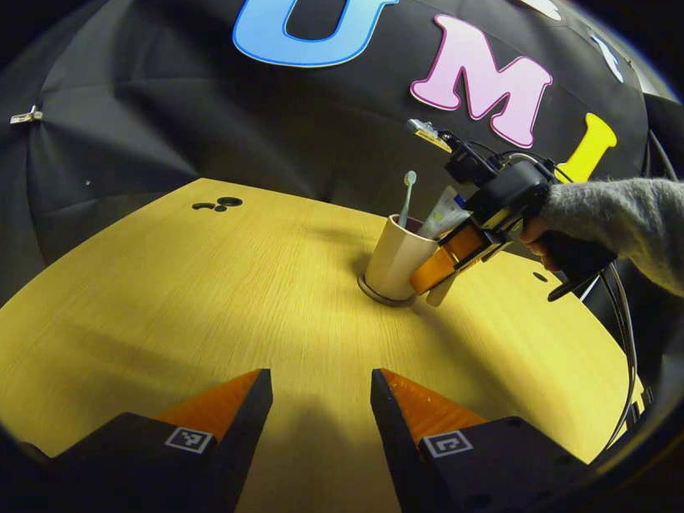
| camera-to-counter at 194,300 distance | 10 inches |
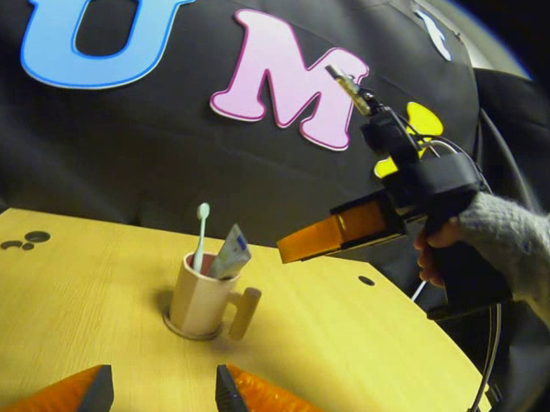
| camera-to-beige cup at 198,301 distance | 12 inches |
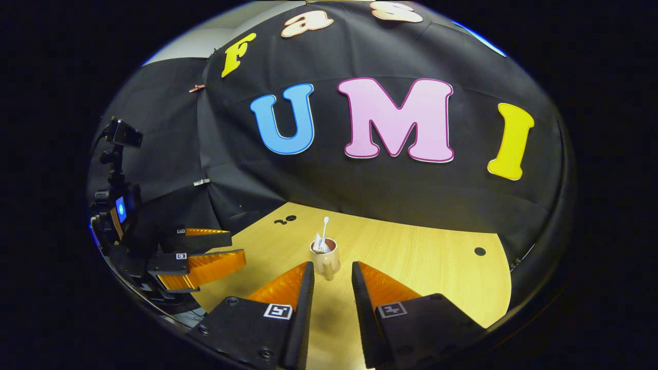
| camera-to-cup at 325,258 distance | 16 inches |
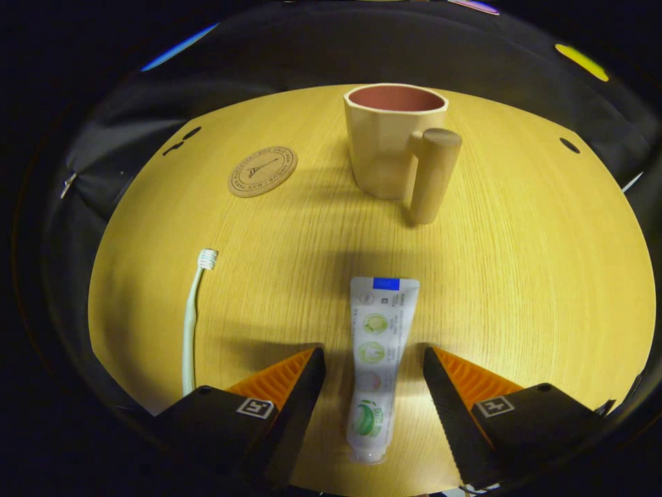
| camera-to-round cork coaster at 262,172 distance | 9 inches |
